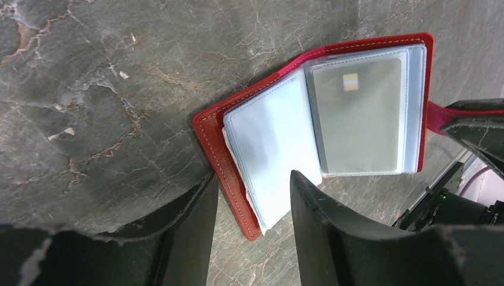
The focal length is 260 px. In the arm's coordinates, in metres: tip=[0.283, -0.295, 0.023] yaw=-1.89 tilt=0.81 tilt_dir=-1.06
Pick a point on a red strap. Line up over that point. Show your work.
Red strap: at (441, 115)
Spot straight below the gripper: (246, 171)
Gap right in the image ≈ 0.093 m
Gap up in the image ≈ 0.033 m
Image right, in the arm's axes = (cos(yaw), sin(yaw)) = (cos(-1.89), sin(-1.89)) = (-0.314, -0.949)
Image up, in the arm's axes = (-sin(yaw), cos(yaw)) = (0.949, -0.314)
Move = gap right × image right + gap up × image up = 0.093 × (-0.314, -0.949) + 0.033 × (0.949, -0.314) = (0.002, -0.099) m
Goal = tip + move = (0.283, -0.295) + (0.002, -0.099) = (0.285, -0.394) m
Length of the move = √(0.002² + (-0.099)²) = 0.099 m
Lined up already (within 0.02 m)? 0.099 ≥ 0.02, so no
